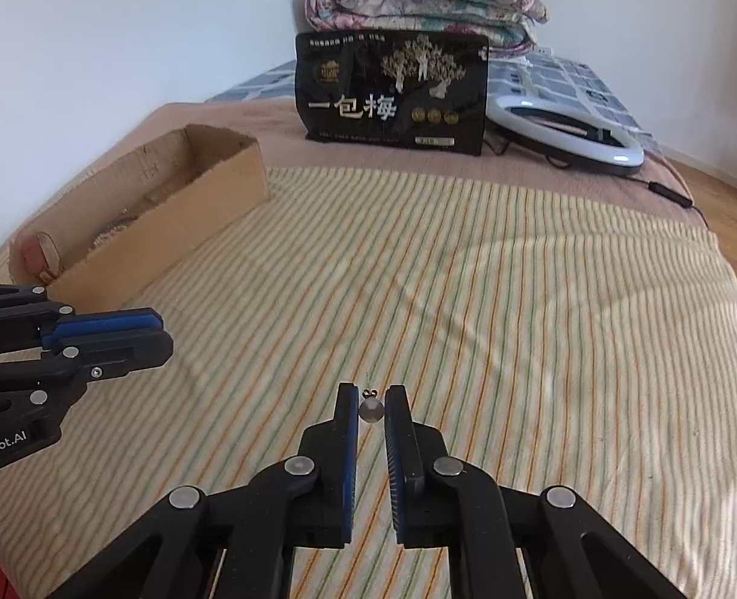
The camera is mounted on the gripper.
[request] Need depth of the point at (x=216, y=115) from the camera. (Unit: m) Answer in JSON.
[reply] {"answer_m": 0.574}
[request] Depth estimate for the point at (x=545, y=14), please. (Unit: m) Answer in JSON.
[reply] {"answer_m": 0.745}
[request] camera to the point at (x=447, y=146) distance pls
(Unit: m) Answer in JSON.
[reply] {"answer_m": 0.409}
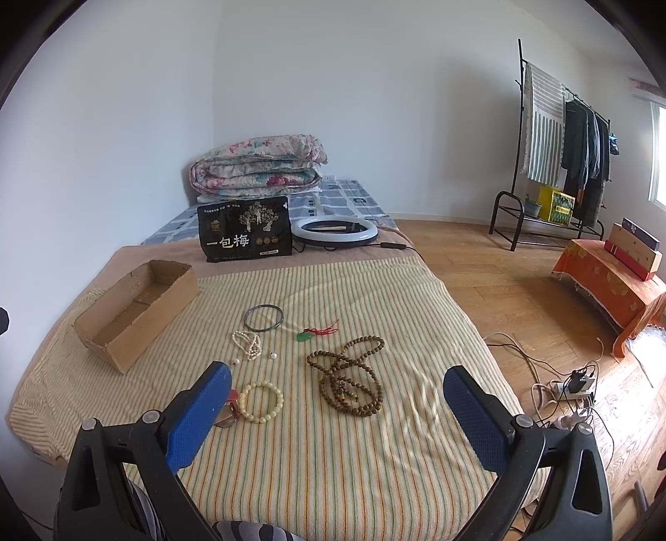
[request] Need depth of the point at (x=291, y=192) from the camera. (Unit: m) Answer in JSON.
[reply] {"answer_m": 1.286}
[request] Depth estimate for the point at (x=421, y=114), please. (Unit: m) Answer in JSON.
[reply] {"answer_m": 1.463}
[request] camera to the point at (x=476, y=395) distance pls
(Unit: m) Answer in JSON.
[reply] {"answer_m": 0.075}
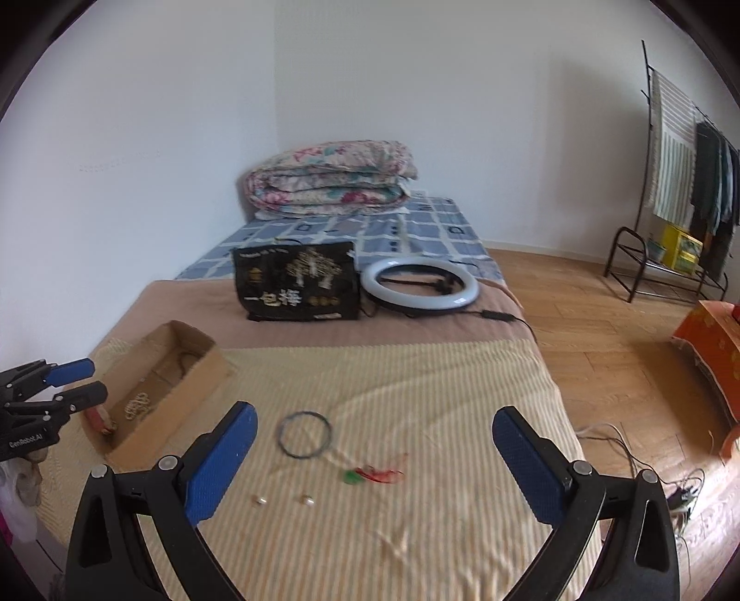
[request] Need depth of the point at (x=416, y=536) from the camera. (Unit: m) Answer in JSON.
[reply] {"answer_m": 0.223}
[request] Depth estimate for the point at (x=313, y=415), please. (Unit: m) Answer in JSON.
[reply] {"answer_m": 0.353}
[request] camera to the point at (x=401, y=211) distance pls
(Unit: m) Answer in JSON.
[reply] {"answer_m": 1.192}
